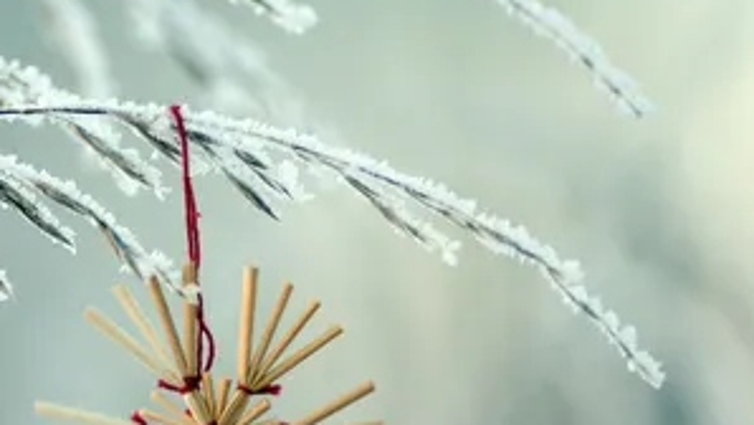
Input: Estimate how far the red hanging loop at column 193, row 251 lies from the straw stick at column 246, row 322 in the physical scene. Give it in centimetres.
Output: 1.5 cm
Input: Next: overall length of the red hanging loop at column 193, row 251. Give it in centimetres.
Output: 4.4 cm
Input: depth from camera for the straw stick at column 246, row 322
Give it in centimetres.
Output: 29.6 cm
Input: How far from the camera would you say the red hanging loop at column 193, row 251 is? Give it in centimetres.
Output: 30.3 cm
